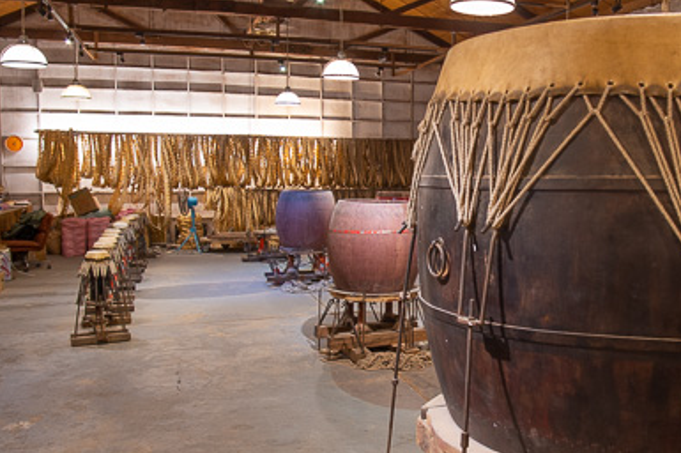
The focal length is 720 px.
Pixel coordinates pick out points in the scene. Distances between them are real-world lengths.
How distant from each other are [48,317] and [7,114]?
8.75 m

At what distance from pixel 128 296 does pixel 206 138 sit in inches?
300

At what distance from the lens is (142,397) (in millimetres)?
5288

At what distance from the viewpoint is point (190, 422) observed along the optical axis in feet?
15.5

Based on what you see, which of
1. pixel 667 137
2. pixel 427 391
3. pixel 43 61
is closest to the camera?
pixel 667 137

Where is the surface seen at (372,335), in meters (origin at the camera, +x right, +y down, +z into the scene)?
(0.29, 0.93, 6.19)

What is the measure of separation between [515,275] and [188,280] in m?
9.64

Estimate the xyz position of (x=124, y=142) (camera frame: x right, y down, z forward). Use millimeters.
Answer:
(-4298, -1718, 15790)

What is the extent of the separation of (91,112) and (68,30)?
485cm

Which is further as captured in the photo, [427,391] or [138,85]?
[138,85]

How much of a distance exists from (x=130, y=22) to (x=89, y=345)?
10.1 m

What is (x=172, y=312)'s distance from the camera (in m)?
8.45

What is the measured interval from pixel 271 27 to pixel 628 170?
13587 mm

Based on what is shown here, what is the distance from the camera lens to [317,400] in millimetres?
5016

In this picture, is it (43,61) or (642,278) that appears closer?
(642,278)

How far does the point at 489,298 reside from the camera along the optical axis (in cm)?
178

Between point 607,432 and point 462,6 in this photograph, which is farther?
point 462,6

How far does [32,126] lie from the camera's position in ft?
51.3

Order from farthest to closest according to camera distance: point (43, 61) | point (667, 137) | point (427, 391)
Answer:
point (43, 61) → point (427, 391) → point (667, 137)

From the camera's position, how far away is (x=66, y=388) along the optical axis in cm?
556

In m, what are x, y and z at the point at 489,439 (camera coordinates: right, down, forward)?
(0.40, 0.57, 1.89)

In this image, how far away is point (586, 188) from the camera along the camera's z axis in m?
1.59

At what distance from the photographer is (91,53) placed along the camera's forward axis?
14.5m
